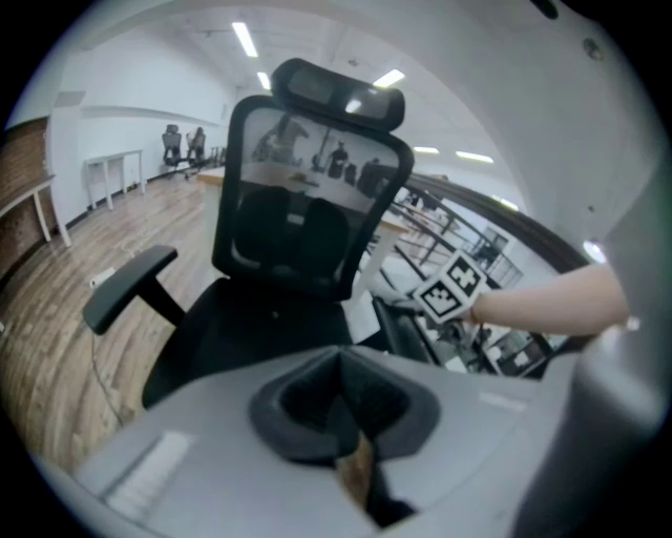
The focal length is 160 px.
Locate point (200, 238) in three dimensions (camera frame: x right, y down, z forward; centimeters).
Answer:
(-129.3, -30.4, 121.6)

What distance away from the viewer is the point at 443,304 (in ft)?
0.675

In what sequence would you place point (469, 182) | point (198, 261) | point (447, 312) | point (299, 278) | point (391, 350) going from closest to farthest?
1. point (447, 312)
2. point (391, 350)
3. point (299, 278)
4. point (198, 261)
5. point (469, 182)

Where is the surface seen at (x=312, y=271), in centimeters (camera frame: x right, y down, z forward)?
(-7.3, 0.5, 48.4)

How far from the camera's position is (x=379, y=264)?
29.36 inches

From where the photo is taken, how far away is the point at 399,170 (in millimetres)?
384

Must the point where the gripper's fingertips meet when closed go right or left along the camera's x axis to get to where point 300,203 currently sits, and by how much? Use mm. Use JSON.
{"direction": "left", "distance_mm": 101}

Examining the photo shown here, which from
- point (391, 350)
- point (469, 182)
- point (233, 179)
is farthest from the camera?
point (469, 182)

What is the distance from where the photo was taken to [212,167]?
3452 mm

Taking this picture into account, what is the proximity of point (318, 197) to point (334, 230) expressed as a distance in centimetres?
10.1

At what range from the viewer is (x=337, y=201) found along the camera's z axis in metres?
0.406

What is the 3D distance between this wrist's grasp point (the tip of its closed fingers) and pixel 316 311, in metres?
0.425

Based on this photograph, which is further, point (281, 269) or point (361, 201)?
point (281, 269)

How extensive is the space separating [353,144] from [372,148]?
52 mm

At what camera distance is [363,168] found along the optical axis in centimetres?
37.9

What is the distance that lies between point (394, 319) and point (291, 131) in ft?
1.737

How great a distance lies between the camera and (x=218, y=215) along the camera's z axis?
36.6 cm

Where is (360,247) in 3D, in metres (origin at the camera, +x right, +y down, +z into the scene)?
(0.072, -0.066, 0.458)

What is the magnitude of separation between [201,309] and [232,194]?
327 mm

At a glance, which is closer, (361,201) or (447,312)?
(447,312)

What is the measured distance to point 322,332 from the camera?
46.2cm

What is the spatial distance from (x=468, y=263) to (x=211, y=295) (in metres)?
0.621

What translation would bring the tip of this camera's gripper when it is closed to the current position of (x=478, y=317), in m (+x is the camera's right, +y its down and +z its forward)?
(0.221, 0.024, 0.088)

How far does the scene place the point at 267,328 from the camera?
1.337ft

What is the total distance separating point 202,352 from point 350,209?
52.2 centimetres

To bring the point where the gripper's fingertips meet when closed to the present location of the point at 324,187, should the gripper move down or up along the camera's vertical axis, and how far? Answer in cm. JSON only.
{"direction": "up", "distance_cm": 27.1}
